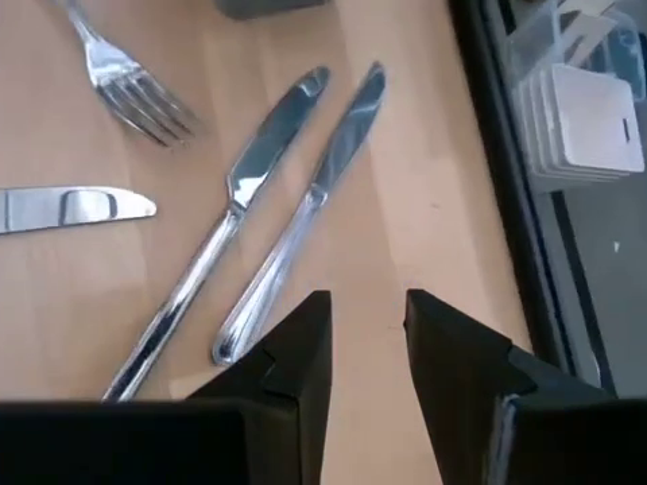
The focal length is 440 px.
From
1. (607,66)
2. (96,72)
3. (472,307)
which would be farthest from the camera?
(607,66)

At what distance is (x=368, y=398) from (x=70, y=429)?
0.234 meters

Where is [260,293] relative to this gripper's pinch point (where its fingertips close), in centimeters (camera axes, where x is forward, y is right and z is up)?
(12.3, -4.4, -0.8)

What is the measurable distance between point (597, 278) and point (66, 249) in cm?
189.9

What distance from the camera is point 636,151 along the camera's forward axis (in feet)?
4.445

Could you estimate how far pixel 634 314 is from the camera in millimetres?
1743

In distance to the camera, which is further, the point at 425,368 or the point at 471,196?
the point at 471,196

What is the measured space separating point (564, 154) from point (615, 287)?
0.817m

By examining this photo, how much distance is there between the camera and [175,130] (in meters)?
0.228

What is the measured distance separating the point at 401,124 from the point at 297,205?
9.8cm

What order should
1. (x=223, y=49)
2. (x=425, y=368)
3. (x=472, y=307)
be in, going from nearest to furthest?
(x=425, y=368) < (x=223, y=49) < (x=472, y=307)

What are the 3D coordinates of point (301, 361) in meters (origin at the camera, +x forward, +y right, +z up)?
(0.069, -0.003, -0.019)

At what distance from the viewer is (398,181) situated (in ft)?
0.931

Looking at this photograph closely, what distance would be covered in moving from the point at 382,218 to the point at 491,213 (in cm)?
9.3

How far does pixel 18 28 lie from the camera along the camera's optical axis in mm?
204

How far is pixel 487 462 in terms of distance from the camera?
0.065m

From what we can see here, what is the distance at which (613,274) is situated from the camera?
1724 millimetres

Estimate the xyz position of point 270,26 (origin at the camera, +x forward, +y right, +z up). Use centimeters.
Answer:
(26.2, -3.2, 13.0)

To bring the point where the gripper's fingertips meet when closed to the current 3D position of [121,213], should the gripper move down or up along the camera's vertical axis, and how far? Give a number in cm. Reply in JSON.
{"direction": "up", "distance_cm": 3.2}

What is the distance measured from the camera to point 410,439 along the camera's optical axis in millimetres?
257

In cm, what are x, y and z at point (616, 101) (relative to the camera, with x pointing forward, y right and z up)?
(135.6, 92.1, 44.2)

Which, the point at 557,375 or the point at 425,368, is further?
the point at 425,368

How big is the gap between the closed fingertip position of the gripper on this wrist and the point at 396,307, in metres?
0.164

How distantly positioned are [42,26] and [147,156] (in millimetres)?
78

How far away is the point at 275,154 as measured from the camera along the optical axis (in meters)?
0.249

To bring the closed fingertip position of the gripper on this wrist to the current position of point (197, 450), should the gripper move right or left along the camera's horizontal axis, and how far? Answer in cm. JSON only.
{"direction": "left", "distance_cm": 2.1}

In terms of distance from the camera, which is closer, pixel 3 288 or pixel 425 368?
pixel 425 368
